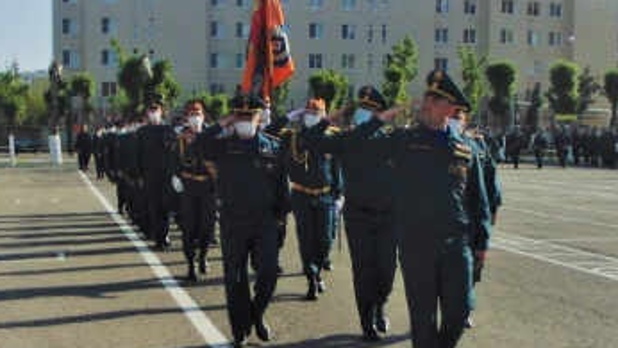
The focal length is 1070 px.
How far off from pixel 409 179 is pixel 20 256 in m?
9.52

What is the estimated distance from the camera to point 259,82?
16609 millimetres

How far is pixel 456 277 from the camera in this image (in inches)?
255

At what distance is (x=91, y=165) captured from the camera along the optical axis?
54.5m

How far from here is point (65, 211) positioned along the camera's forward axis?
75.4ft

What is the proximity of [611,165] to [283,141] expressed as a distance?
4699 centimetres

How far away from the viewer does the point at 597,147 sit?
2156 inches

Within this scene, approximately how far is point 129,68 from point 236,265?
7032 centimetres

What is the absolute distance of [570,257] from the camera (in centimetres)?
1480

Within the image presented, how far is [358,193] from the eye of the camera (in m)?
8.67

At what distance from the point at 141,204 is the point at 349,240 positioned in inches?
376

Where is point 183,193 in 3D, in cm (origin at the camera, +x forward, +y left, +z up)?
(1270, 151, -24)

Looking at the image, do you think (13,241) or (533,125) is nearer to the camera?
(13,241)

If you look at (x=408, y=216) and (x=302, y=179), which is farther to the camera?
(x=302, y=179)

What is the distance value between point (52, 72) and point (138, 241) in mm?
46472

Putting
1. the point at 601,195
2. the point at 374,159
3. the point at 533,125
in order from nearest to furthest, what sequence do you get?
the point at 374,159, the point at 601,195, the point at 533,125

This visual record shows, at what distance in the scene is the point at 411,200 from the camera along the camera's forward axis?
6.61 metres

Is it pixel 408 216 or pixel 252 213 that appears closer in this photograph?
pixel 408 216

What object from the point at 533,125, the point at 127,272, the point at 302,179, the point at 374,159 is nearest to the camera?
the point at 374,159

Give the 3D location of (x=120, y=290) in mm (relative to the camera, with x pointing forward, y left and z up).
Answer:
(11491, 2049, -1262)

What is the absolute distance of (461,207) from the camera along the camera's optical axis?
21.6 feet

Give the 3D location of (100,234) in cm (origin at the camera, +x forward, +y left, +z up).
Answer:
(1777, 349, -102)

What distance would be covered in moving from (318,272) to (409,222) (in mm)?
4520
